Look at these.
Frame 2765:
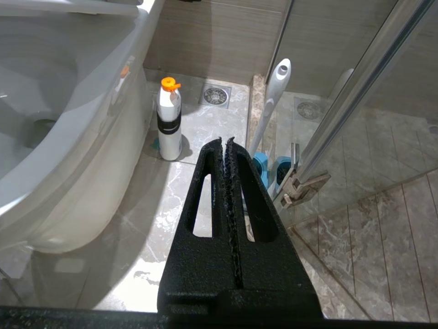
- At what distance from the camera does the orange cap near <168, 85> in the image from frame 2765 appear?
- 632 mm.
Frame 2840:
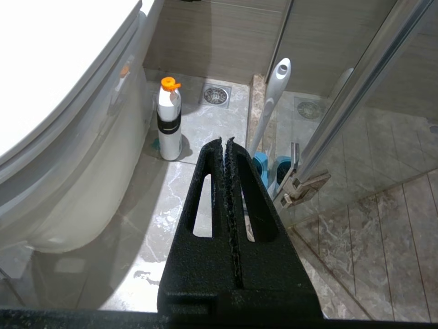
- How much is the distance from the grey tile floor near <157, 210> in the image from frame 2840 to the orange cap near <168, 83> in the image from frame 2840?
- 327 mm.
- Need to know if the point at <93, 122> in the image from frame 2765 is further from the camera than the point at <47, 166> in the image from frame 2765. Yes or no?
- Yes.
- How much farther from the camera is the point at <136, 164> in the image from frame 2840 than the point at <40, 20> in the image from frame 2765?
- 347 mm.
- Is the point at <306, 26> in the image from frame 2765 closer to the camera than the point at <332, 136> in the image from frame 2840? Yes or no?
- No.
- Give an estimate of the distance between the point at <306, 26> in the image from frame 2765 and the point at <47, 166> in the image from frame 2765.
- 761 mm.
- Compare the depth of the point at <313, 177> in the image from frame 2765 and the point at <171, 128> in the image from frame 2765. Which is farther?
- The point at <171, 128> in the image from frame 2765.
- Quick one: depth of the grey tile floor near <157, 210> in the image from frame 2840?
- 764 mm.
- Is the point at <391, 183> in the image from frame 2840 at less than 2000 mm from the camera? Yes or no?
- Yes.
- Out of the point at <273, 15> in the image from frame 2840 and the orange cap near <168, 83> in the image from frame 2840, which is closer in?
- The orange cap near <168, 83> in the image from frame 2840.
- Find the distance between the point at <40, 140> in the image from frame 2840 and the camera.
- 335 mm.
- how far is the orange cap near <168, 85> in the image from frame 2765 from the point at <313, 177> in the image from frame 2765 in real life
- 360 mm.
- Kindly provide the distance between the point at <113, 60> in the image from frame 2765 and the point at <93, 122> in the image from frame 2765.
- 119 mm.
